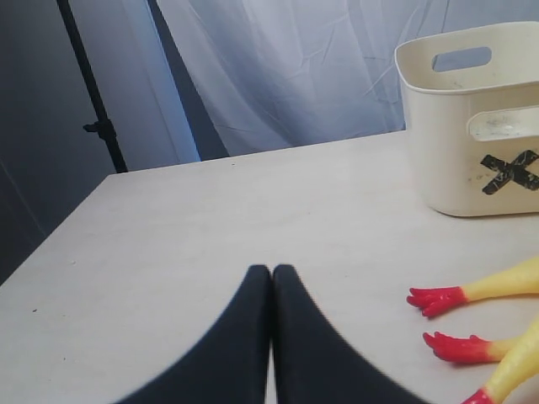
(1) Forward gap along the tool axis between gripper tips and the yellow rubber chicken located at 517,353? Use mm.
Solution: 105
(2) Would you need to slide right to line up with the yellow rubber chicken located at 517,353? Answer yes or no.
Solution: yes
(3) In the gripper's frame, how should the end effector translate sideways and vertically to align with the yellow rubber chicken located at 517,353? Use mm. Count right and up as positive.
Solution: 152, -117
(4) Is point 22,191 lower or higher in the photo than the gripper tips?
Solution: higher
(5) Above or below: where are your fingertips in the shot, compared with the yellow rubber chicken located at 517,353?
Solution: above
